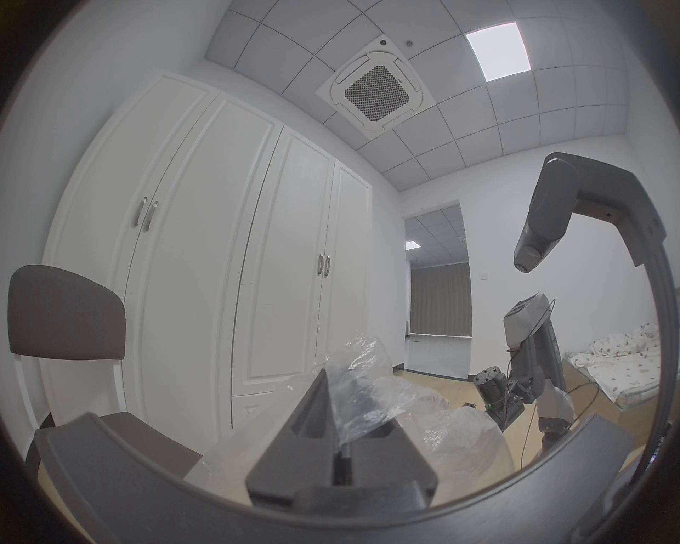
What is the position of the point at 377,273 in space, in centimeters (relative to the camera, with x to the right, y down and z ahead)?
(46.0, 0.2, 223.7)

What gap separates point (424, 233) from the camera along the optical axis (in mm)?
4493

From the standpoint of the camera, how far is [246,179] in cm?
69.1

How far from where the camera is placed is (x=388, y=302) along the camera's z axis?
7.736 feet

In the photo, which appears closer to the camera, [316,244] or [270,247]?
[270,247]

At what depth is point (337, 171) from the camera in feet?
3.60

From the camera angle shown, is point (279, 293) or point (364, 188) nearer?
point (279, 293)

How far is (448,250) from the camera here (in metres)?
5.30

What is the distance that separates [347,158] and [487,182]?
1915mm

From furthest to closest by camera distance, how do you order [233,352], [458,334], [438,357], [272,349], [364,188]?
[458,334] → [438,357] → [364,188] → [272,349] → [233,352]

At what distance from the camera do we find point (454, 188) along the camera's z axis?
2.28 metres

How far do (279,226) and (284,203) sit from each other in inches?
5.06

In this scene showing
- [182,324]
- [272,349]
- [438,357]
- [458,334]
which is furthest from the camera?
[458,334]

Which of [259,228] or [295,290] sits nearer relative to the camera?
[259,228]

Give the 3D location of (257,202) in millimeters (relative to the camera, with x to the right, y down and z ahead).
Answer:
(-357, -305, 724)

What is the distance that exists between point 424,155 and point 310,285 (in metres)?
2.47

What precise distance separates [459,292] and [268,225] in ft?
19.15

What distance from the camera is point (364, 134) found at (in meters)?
1.93

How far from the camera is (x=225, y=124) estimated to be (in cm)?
61.1

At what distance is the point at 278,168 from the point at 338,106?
154.0 cm

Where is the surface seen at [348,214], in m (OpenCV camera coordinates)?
(0.052, -0.372, 1.122)

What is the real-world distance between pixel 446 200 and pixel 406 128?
1204 millimetres

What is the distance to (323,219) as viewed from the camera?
97.9cm
